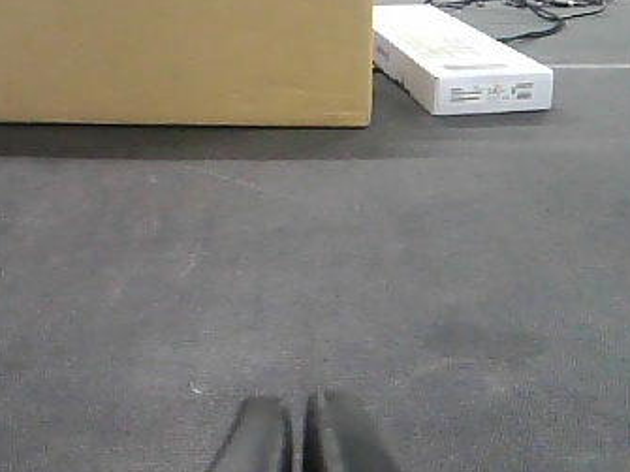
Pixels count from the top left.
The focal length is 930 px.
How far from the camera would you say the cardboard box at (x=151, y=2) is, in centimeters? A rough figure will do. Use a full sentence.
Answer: Along the camera's viewing axis, the cardboard box at (x=151, y=2) is 92 centimeters out.
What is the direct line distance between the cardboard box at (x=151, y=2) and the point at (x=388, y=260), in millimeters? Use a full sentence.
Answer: A string stretched from the cardboard box at (x=151, y=2) to the point at (x=388, y=260) would measure 431 millimeters.
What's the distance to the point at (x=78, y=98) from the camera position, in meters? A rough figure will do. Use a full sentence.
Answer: The point at (x=78, y=98) has a depth from the camera of 0.97 meters.
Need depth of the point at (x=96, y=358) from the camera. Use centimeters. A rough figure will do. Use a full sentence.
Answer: Relative to the camera, the point at (x=96, y=358) sits at a depth of 51 centimeters.
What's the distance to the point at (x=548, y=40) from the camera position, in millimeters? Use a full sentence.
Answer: From the viewpoint of this photo, the point at (x=548, y=40) is 1479 millimeters away.
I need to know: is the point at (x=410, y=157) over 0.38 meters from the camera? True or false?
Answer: true
